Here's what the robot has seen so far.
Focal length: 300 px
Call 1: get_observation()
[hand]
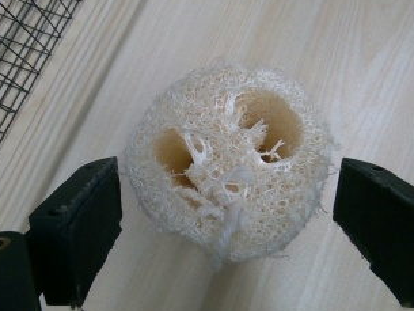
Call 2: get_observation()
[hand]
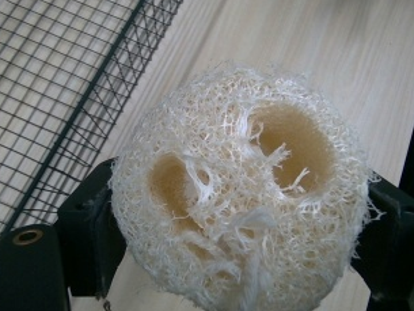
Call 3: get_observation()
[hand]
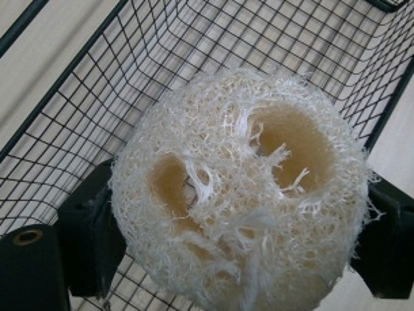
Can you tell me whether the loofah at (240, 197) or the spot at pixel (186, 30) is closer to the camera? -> The loofah at (240, 197).
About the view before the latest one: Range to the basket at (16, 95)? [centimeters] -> ~24.2 cm.
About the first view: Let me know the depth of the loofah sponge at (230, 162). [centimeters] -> ~8.7 cm.
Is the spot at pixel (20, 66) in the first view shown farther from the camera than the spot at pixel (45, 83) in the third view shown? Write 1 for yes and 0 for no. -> 0
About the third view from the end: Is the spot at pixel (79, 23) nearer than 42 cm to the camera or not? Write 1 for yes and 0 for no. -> 1
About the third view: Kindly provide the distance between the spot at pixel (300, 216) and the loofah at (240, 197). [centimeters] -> ~1.4 cm.
